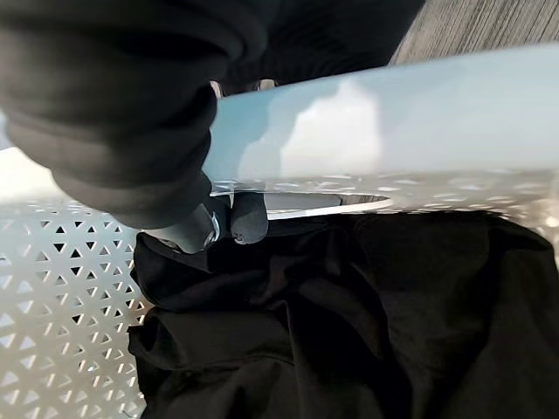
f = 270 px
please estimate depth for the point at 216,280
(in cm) 19.2 cm.
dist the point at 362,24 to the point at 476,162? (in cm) 4.3 cm.
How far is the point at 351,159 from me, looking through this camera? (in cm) 6.9 cm.
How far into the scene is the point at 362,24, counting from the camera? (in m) 0.067 m.
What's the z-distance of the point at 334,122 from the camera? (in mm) 66 mm.
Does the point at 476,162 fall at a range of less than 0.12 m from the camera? Yes.
